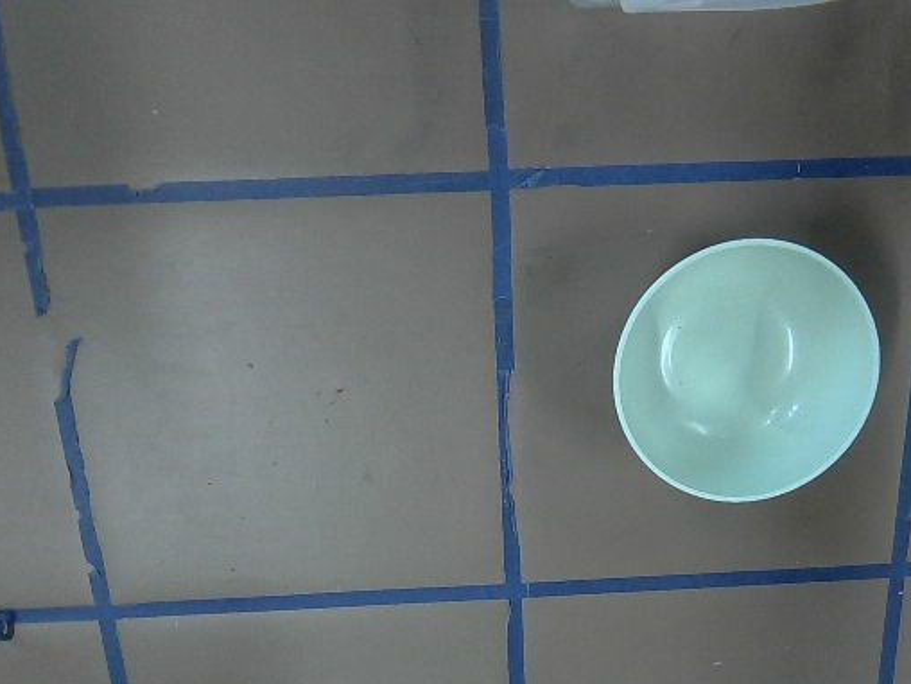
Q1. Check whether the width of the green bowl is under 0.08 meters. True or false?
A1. False

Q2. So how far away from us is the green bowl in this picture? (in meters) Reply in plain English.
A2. Looking through the camera, the green bowl is about 0.469 meters away.

